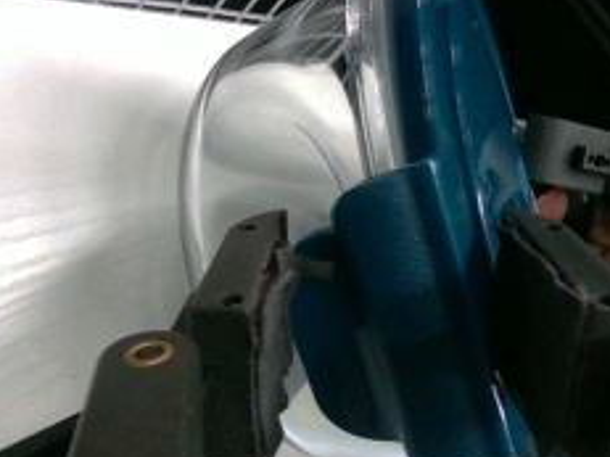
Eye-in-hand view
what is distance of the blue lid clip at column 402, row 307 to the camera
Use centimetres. roughly 9.3 centimetres
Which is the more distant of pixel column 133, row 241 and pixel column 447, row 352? pixel column 133, row 241
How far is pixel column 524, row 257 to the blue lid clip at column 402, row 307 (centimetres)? roughly 2.1 centimetres
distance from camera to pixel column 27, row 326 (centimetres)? roughly 32.6 centimetres
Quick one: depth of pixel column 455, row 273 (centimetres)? roughly 9.1 centimetres
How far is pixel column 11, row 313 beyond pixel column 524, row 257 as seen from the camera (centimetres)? roughly 23.8 centimetres
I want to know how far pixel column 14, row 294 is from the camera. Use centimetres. roughly 33.2 centimetres
